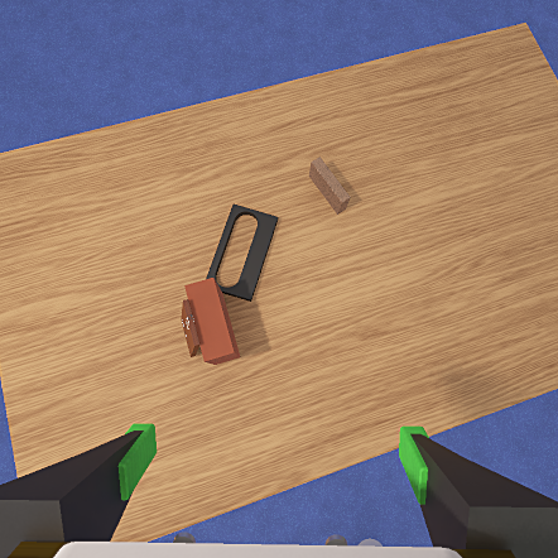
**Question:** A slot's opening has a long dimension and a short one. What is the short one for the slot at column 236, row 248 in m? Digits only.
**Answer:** 0.03

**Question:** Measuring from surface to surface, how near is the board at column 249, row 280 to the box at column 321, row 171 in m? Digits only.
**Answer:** 0.07

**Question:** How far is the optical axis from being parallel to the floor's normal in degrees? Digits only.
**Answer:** 15

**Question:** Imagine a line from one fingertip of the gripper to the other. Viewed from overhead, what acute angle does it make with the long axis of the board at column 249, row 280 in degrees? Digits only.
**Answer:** 74

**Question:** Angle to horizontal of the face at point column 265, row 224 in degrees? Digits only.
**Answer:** 0

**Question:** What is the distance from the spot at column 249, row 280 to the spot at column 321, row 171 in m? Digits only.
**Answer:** 0.17

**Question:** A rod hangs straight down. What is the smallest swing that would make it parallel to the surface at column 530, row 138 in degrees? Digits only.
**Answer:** 90

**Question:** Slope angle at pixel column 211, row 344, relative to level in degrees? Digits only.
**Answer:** 0

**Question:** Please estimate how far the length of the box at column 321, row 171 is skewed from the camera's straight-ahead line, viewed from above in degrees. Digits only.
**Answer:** 36

